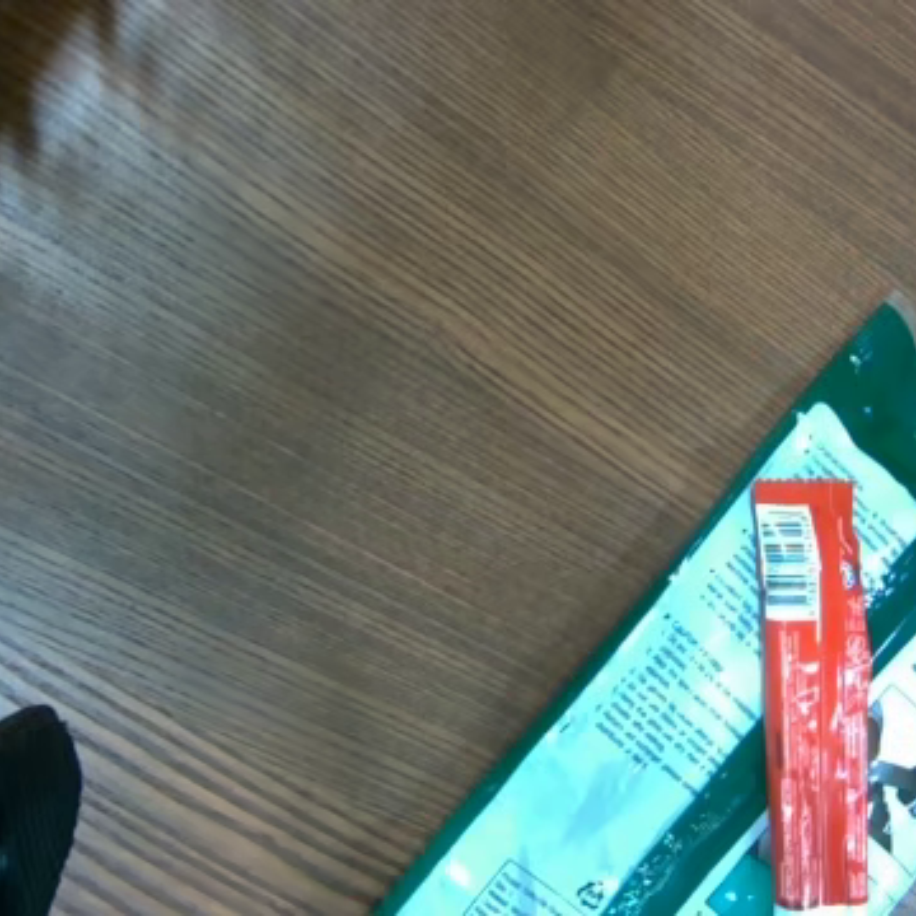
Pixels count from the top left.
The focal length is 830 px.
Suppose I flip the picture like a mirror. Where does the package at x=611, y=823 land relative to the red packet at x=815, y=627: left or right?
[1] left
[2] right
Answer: 2
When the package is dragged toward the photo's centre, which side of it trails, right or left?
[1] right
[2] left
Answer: 1
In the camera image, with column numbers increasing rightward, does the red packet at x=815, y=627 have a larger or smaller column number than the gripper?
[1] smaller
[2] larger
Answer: 2
